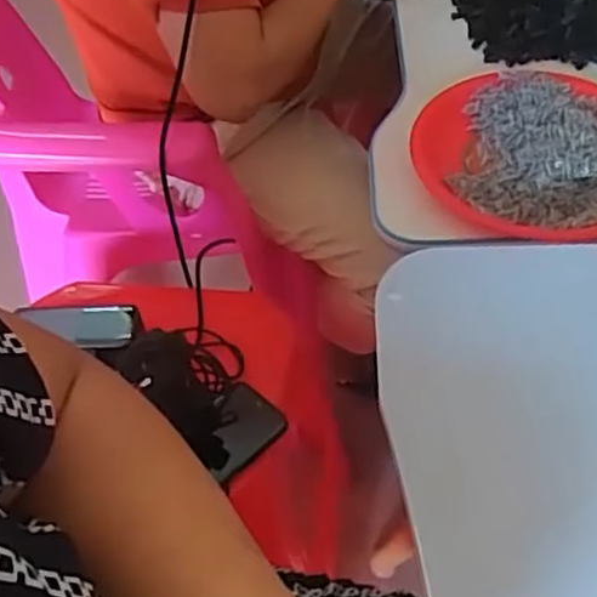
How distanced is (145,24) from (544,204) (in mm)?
477

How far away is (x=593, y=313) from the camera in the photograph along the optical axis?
1.612 ft

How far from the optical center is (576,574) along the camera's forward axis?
15.87 inches

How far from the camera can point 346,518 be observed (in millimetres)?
1233

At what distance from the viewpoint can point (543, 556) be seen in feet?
1.345

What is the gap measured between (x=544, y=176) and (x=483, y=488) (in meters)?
0.324

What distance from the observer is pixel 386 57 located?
3.875ft

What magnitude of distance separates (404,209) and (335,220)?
0.227m

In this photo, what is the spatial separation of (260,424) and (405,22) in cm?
52.2

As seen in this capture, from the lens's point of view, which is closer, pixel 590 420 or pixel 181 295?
pixel 590 420

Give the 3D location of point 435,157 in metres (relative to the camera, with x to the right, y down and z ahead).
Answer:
(0.129, -0.134, 0.703)

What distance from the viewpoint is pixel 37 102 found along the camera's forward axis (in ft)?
3.951

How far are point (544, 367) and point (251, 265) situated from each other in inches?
23.60

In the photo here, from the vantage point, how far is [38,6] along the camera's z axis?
1.289 metres

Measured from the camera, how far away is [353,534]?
3.985 feet

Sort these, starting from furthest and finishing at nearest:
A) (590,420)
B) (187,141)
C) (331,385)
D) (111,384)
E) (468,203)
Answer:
(331,385)
(187,141)
(468,203)
(590,420)
(111,384)

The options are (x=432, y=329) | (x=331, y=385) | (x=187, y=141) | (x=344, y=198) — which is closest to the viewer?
(x=432, y=329)

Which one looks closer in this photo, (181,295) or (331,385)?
(181,295)

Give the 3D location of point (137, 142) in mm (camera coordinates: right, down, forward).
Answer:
(-172, -168, 813)

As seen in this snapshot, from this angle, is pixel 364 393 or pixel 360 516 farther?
pixel 364 393

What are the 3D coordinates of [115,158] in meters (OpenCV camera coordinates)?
(-0.195, -0.151, 0.814)

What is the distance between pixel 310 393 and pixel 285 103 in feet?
1.531

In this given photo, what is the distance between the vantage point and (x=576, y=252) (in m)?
0.529
